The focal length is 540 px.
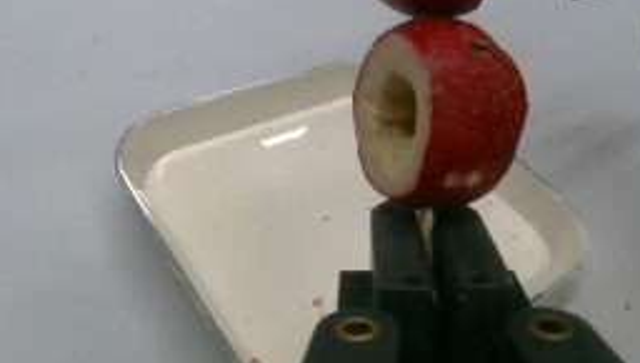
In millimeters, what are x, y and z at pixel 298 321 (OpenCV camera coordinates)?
(-7, 48, 186)

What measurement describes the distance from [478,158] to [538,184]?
0.163m

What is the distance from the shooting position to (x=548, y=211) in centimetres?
22.6

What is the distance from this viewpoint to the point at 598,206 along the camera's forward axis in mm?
250

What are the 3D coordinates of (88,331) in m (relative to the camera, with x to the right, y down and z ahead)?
(-0.075, 0.049, 0.180)

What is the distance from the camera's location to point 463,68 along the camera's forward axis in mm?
80

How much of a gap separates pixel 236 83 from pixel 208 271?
0.391 ft

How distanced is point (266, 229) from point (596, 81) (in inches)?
9.56

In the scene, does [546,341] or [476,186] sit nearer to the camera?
[546,341]

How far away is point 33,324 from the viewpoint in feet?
0.590

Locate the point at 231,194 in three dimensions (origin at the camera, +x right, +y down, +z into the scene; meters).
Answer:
(-0.036, 0.005, 0.226)

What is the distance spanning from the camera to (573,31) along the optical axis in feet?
1.241

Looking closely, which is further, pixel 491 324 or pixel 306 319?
pixel 306 319

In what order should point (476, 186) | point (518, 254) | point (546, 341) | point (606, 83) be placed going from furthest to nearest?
point (606, 83) > point (518, 254) > point (476, 186) > point (546, 341)

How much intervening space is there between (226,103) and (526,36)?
0.225 metres

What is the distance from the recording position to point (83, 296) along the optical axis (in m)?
0.188

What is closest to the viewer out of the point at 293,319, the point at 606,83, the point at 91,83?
the point at 293,319

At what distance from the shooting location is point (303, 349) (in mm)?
179

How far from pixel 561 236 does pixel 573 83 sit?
0.484ft

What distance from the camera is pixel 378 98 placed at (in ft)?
0.303

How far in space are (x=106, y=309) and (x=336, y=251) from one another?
0.083 meters

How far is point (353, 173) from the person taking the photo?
0.242m

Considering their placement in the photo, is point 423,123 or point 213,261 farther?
point 213,261
